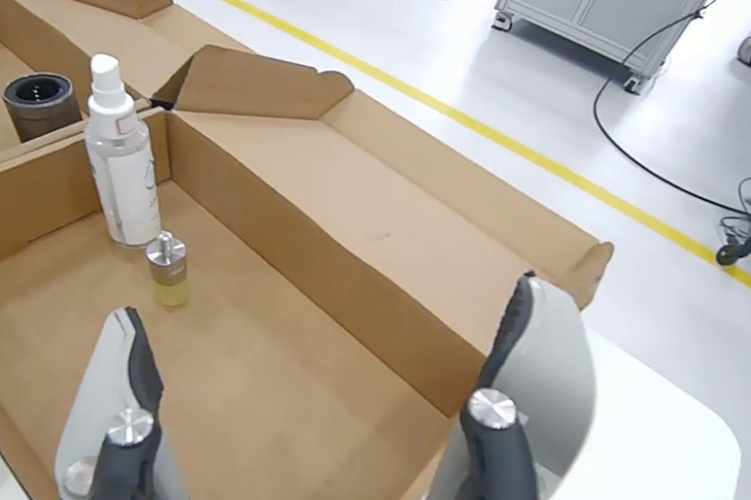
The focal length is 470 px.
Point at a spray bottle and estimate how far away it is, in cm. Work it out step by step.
Position in the image: (124, 164)
Endpoints: (88, 156), (150, 145)
Size in pixels = √((150 − 88)² + (156 − 145)²) = 63 px
Physical size ≈ 4.0 cm
Distance from the camera = focal length × physical size / size in pixels = 470 × 4.0 / 63 = 29.8 cm
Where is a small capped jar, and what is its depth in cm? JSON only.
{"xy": [168, 272], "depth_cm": 31.0}
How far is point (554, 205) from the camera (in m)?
1.603
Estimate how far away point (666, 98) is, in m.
2.421
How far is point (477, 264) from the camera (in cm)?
38.1
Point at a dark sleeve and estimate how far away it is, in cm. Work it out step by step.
Position in the image: (37, 105)
Endpoints: (8, 115), (73, 90)
Size in pixels = √((73 − 8)² + (115 − 90)²) = 70 px
Physical size ≈ 5.0 cm
Distance from the camera = focal length × physical size / size in pixels = 470 × 5.0 / 70 = 33.6 cm
